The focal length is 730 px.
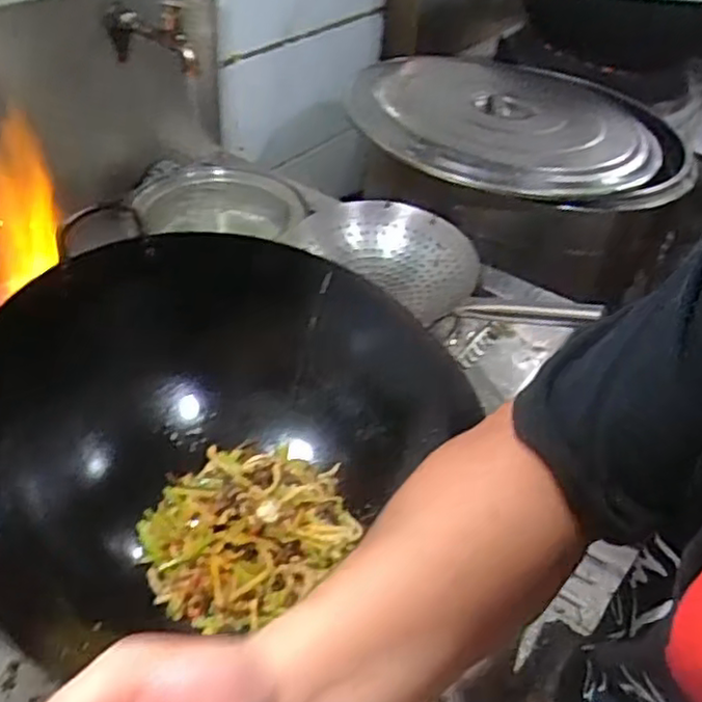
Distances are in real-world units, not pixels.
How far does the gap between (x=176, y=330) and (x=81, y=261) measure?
0.386ft

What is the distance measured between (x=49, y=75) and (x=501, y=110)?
0.899 metres

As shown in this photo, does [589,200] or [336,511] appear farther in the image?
[589,200]

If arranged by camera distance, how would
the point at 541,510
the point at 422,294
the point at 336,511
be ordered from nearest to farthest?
the point at 541,510, the point at 336,511, the point at 422,294

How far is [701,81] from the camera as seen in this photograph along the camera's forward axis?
2020 millimetres

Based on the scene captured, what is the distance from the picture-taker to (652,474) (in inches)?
14.12

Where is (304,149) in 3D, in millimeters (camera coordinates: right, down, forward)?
(-124, -541, 1949)

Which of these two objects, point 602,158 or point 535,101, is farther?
point 535,101

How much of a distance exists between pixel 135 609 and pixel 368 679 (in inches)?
17.01

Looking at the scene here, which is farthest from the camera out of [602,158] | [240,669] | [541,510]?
[602,158]

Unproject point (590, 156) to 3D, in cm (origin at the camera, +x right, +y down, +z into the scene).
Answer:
(44.4, -36.2, 135.3)

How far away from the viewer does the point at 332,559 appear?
741 mm

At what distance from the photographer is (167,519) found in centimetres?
73.7

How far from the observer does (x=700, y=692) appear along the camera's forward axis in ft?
0.987

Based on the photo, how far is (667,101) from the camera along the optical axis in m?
1.982

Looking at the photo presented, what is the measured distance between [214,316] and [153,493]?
20.2 centimetres

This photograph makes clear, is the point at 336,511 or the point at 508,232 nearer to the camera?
the point at 336,511

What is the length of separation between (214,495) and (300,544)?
0.102 m

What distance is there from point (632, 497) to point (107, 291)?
21.96 inches

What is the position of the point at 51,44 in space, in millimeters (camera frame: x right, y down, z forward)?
(-543, -556, 1320)

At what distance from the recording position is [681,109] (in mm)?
2008

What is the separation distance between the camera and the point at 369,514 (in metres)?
0.791

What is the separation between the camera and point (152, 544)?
0.719m
